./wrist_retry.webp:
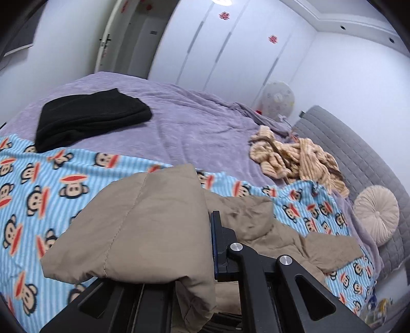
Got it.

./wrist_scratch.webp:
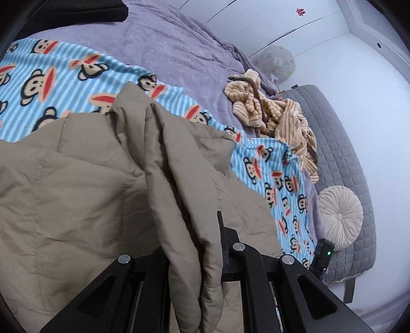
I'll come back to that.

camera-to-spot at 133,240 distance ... 14.0 cm.
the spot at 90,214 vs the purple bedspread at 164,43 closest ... The spot at 90,214.
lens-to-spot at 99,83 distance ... 18.7 cm.
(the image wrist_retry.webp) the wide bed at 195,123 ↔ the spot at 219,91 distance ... 144.6 cm.
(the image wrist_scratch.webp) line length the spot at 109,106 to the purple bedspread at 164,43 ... 36.6 cm.
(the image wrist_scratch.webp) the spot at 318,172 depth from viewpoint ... 84.9 cm.
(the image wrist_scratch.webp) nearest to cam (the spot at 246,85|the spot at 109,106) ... The spot at 109,106.
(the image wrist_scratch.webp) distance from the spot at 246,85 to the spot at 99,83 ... 54.8 cm.
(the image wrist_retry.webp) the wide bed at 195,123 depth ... 72.4 cm.
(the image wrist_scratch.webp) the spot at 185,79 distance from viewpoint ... 40.3 cm.
